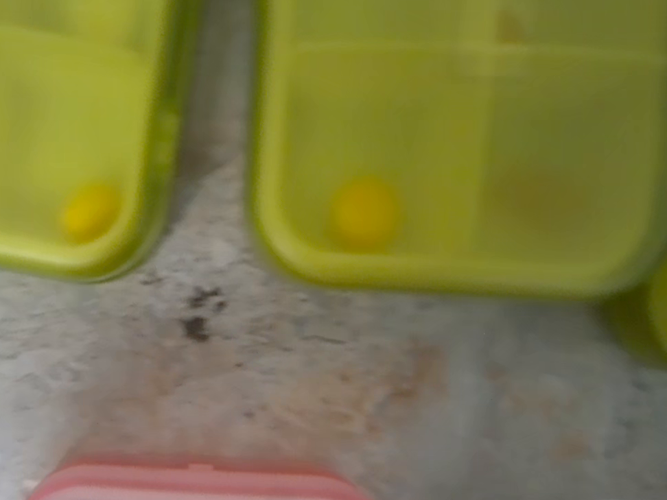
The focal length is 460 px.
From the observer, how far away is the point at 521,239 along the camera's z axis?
0.089 m

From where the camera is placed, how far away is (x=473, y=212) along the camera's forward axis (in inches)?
3.44

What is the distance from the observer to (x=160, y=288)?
3.61 inches

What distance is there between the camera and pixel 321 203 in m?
0.081

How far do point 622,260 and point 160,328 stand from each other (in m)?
0.081

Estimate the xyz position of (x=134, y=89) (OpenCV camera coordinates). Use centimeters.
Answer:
(-3.3, -2.5, 7.5)

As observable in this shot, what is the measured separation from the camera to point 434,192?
86 millimetres

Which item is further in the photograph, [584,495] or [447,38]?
[584,495]

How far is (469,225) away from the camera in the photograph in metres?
0.087

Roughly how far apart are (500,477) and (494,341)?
0.087 feet

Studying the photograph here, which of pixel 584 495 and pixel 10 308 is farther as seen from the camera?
pixel 584 495

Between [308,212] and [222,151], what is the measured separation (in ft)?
0.094

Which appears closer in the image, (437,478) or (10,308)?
(10,308)

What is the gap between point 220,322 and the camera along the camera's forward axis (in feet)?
0.311

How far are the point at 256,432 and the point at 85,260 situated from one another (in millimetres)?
49

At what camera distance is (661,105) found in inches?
3.77

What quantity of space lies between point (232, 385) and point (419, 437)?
0.041m

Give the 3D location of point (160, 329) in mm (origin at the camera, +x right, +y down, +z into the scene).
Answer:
(-36, 16, 91)

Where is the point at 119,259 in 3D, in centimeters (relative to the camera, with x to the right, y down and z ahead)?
(-3.7, 0.1, 7.4)

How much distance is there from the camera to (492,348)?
0.109 meters
